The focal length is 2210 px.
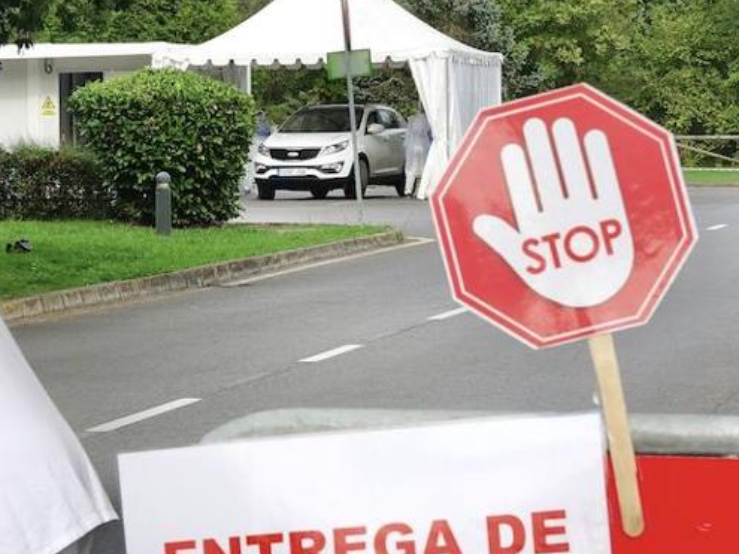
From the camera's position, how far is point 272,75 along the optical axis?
56359 mm

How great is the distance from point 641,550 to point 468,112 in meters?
38.0

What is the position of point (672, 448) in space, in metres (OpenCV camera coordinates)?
(0.38, 0.21, 2.80)

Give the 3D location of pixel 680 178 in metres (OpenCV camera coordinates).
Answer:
(0.39, -0.12, 2.80)

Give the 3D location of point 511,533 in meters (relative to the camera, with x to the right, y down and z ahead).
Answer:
(0.18, 0.32, 2.79)

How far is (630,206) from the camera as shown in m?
2.82

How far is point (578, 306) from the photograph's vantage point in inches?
112

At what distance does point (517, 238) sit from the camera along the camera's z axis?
9.33ft

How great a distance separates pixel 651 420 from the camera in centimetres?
282

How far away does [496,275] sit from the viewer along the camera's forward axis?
285 cm

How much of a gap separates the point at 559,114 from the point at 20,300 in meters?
15.2

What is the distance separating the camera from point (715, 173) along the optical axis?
178 feet

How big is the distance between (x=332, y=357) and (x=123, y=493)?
38.4 ft

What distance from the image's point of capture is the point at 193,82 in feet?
91.1

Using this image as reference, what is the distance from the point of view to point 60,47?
49.5 meters

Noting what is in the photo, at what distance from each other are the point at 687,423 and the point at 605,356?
0.15 metres

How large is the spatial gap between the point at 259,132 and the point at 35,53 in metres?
7.76
